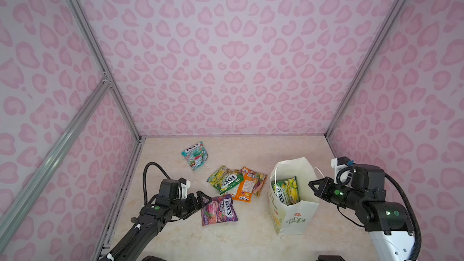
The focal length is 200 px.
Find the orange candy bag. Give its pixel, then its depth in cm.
(252, 182), 96.4 cm
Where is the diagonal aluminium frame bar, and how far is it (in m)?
(65, 136), 0.681 m
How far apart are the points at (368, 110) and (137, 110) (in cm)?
117.9
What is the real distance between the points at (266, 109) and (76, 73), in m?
0.892
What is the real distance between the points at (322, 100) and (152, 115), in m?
0.950
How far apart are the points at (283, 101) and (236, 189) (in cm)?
54.2
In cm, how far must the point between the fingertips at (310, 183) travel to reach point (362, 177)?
20.6
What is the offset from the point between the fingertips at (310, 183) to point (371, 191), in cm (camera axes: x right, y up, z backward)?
5.7, 1.3, 21.3
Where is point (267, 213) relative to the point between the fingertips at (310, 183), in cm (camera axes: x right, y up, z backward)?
-10.3, -17.1, -21.5
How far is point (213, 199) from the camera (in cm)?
92.7
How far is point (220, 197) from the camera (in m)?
0.928
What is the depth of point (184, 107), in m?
1.104
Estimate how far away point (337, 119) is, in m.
1.165
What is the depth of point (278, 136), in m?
1.248
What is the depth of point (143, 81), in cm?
98.4
